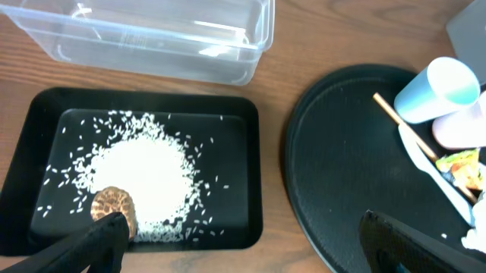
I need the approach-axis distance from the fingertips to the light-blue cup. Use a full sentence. Looking down the gripper's axis, the fingertips are behind the light-blue cup by 277mm.
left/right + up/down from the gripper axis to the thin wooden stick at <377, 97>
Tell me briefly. Go 216mm right and 46mm down.
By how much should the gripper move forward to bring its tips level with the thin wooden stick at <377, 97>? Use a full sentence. Counting only the direction the gripper points, the thin wooden stick at <377, 97> is ahead of the jaw tips by 319mm.
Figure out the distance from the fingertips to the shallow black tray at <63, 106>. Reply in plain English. Distance from the fingertips to the shallow black tray at <63, 106>: 331mm.
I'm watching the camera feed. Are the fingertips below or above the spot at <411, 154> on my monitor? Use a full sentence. The fingertips appear below the spot at <411, 154> in the picture.
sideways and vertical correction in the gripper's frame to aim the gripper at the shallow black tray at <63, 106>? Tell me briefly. Go 235mm left and 32mm down.
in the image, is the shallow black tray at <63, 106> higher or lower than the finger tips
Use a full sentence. The shallow black tray at <63, 106> is higher in the image.
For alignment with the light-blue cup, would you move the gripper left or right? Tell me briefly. The light-blue cup is positioned to the gripper's right.
